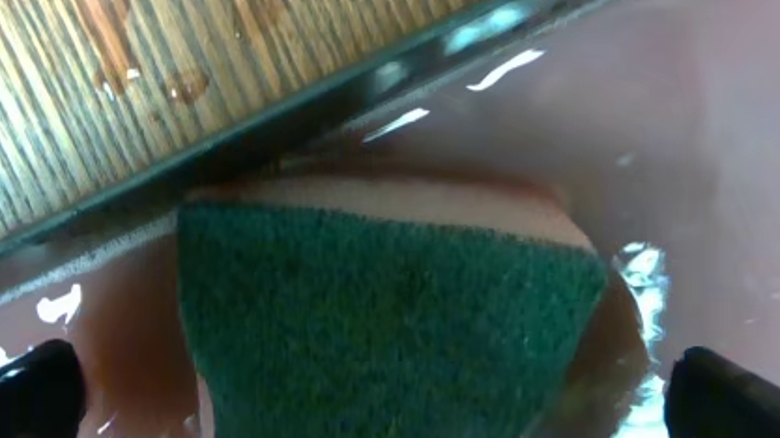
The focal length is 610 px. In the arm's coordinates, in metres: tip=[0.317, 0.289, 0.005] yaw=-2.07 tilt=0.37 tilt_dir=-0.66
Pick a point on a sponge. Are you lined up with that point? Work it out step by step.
Sponge: at (384, 330)
Spot straight below the gripper: (371, 376)
Gap right in the image ≈ 0.000 m
Gap up in the image ≈ 0.014 m
Image right, in the arm's axes = (cos(yaw), sin(yaw)) = (cos(-2.07), sin(-2.07)) = (-0.479, -0.878)
Image up, in the arm's axes = (-sin(yaw), cos(yaw)) = (0.878, -0.479)
Move = gap right × image right + gap up × image up = 0.000 × (-0.479, -0.878) + 0.014 × (0.878, -0.479) = (0.012, -0.007) m
Goal = tip + move = (0.317, 0.289) + (0.012, -0.007) = (0.329, 0.282) m
Distance to move = √(0.012² + (-0.007)²) = 0.014 m
Lined up (within 0.02 m)? 0.014 < 0.02, so yes
